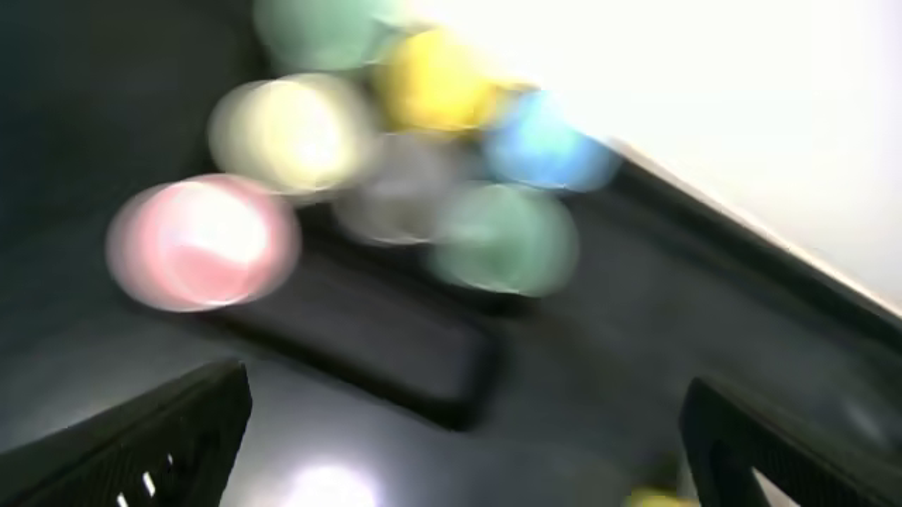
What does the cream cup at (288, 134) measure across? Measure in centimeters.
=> Approximately 8 cm.
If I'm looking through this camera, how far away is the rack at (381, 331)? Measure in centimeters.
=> Around 37 cm.
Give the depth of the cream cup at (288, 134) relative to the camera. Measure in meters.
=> Depth: 0.29 m.
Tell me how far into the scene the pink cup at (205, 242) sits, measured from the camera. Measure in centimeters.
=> Estimated at 27 cm.
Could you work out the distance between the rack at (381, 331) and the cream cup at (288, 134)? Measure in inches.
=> The distance is about 7 in.
